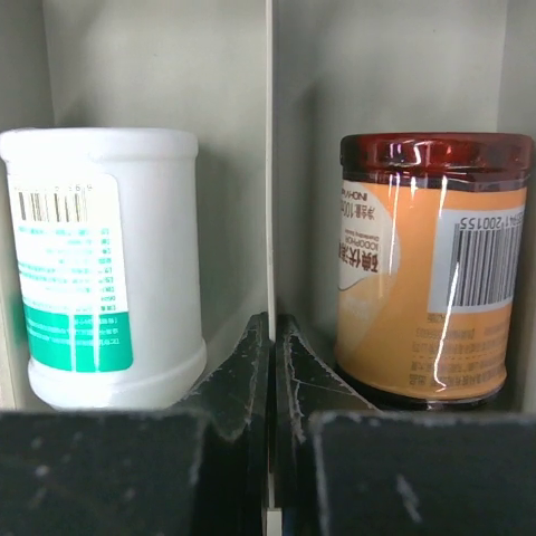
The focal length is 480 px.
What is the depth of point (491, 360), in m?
0.121
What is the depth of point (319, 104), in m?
0.148
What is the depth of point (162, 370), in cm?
11.6
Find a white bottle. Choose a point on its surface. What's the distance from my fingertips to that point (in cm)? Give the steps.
Where the fingertips would meet: at (273, 324), depth ≈ 15.0 cm
White bottle: at (102, 181), depth ≈ 10.2 cm
Ahead = object depth - fingertip depth = 10.2 - 15.0 = -4.8 cm
Right of the fingertips ≈ -3.6 cm
Down from the fingertips ≈ -3.5 cm
Distance = √(ahead² + right² + down²) = √((-4.8)² + (-3.6)² + (-3.5)²) = 6.9 cm
